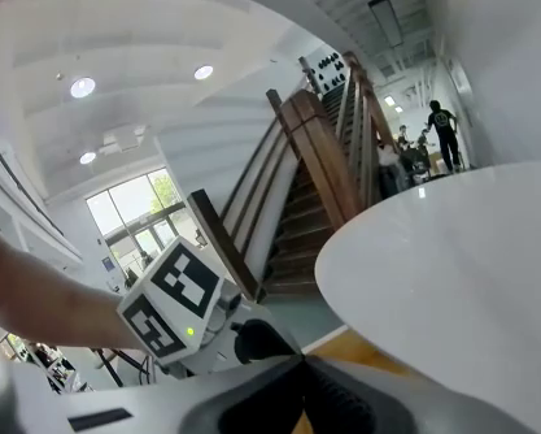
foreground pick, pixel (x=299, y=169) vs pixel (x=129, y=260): pixel (x=299, y=169)
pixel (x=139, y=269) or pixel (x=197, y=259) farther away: pixel (x=139, y=269)
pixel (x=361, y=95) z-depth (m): 2.01
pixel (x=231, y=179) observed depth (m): 2.37
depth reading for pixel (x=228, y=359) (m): 0.16
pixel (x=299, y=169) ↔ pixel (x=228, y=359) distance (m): 3.09
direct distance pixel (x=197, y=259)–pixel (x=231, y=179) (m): 2.27
